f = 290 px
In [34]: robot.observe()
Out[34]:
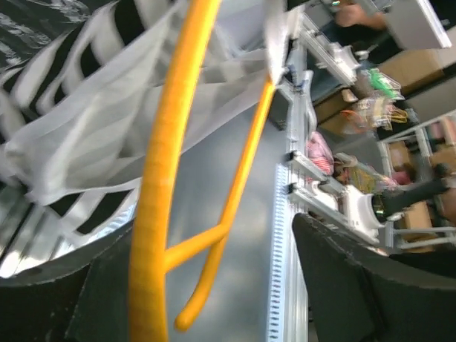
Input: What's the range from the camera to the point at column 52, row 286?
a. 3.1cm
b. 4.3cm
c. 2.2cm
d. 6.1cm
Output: d
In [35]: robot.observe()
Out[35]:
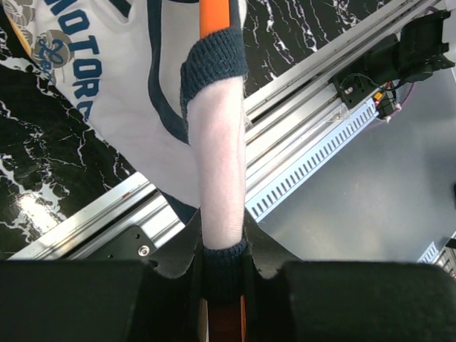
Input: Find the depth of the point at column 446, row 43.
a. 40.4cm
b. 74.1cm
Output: a
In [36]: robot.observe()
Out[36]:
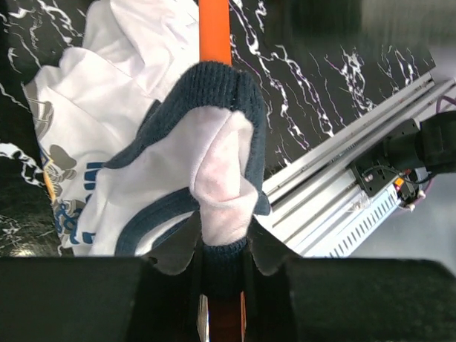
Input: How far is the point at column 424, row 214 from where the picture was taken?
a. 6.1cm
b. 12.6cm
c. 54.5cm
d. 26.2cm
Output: c
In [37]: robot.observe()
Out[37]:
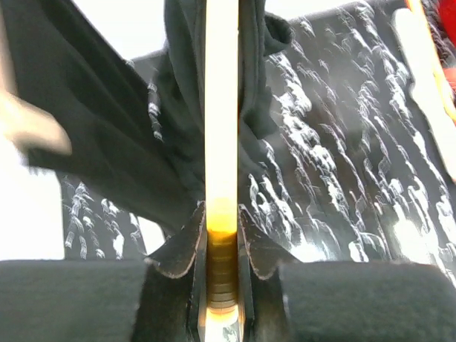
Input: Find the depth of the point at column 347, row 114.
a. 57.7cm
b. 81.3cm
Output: a
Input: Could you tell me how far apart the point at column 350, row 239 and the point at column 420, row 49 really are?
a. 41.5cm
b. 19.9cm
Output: a
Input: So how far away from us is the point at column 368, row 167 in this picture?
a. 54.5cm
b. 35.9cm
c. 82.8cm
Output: a
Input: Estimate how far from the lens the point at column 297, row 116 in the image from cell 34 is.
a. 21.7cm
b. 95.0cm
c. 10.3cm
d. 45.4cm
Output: b
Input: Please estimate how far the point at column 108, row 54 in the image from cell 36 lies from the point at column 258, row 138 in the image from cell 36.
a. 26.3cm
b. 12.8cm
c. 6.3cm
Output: a
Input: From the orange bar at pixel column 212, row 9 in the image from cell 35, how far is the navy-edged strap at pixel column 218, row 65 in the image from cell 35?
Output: 2.6cm
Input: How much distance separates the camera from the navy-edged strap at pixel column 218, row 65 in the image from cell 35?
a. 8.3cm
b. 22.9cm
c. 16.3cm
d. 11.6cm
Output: a
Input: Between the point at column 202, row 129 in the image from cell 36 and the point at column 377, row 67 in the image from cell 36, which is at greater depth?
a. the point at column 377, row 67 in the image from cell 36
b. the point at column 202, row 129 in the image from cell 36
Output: a
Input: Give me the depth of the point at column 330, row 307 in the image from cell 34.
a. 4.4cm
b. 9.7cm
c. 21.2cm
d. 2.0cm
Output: b
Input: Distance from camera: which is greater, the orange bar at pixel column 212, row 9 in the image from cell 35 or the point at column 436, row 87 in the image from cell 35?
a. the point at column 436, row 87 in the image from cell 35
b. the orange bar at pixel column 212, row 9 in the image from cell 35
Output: a
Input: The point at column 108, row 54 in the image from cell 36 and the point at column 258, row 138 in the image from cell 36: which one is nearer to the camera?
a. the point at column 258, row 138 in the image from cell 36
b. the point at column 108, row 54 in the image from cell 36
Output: a
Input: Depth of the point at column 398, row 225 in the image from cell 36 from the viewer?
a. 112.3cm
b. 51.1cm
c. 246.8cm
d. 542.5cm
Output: b
